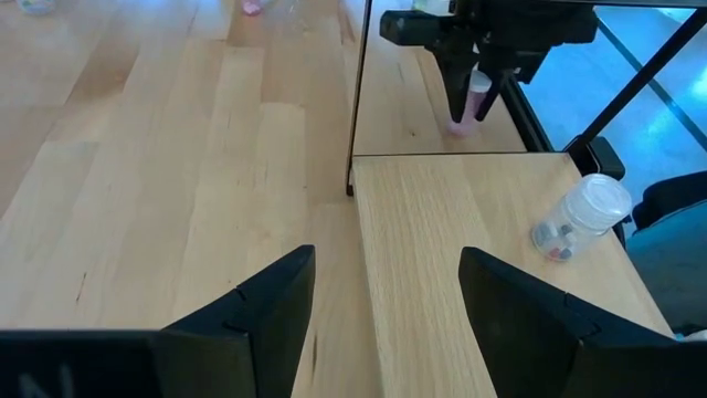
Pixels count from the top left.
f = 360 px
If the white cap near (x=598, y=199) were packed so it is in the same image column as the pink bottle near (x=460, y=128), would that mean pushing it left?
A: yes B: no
A: yes
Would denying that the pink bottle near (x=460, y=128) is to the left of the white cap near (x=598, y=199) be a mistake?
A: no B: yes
B: yes
